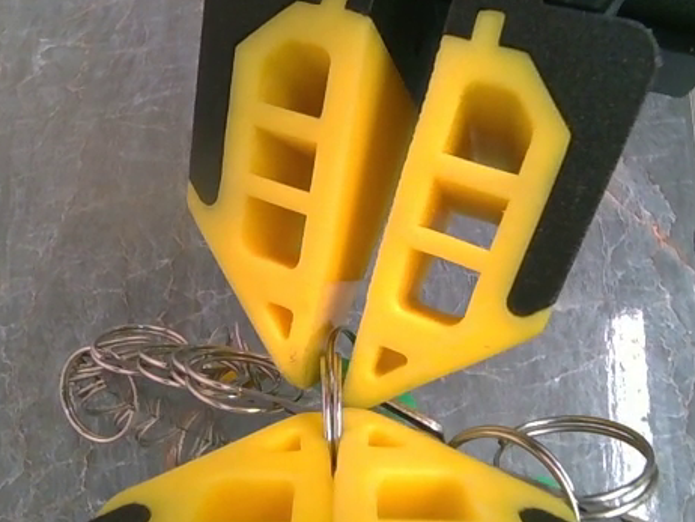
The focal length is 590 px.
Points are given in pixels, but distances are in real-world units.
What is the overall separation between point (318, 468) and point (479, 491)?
0.063ft

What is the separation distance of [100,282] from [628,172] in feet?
0.779

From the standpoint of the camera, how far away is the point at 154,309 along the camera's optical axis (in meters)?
0.244

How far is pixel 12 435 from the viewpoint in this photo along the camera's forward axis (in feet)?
0.732

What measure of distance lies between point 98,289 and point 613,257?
0.216 meters

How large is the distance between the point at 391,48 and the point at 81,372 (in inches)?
7.78

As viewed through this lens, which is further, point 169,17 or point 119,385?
point 169,17

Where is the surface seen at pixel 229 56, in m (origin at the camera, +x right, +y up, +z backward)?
(-0.018, 0.031, -0.087)

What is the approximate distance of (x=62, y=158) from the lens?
27.9cm

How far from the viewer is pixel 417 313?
0.090 metres

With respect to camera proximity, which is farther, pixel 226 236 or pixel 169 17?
pixel 169 17

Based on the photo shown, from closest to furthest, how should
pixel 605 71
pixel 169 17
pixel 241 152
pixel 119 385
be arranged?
1. pixel 605 71
2. pixel 241 152
3. pixel 119 385
4. pixel 169 17

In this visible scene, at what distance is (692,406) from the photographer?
0.731 ft

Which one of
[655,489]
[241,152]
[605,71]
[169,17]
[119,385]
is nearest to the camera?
[605,71]

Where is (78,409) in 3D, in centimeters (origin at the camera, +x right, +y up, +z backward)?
(-10.4, -5.7, -22.7)

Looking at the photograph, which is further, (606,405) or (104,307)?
(104,307)

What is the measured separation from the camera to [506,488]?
7.0 centimetres

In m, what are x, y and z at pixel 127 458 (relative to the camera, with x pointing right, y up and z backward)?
(-0.081, -0.072, -0.219)

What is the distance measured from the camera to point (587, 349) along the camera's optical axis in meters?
0.233

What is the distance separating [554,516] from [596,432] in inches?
6.58

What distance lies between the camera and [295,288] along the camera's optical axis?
94 mm

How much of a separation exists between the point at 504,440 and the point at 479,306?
133 mm

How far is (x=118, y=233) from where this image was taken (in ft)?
0.853
